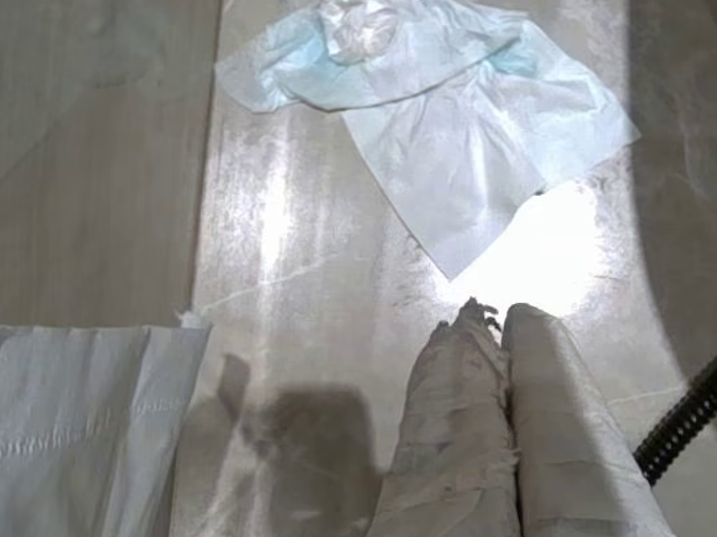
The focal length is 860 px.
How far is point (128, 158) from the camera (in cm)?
45.6
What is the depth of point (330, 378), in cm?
58.9
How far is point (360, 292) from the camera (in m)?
0.586
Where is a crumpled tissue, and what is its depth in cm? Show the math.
Position in the image: (439, 124)
Opposite edges: (319, 7), (540, 192)
Size in the image = √((540 − 319)² + (192 − 7)²) = 288 px
Real size ≈ 19.1 cm
Depth = focal length × real size ÷ size in the image = 860 × 19.1 ÷ 288 = 57.0 cm
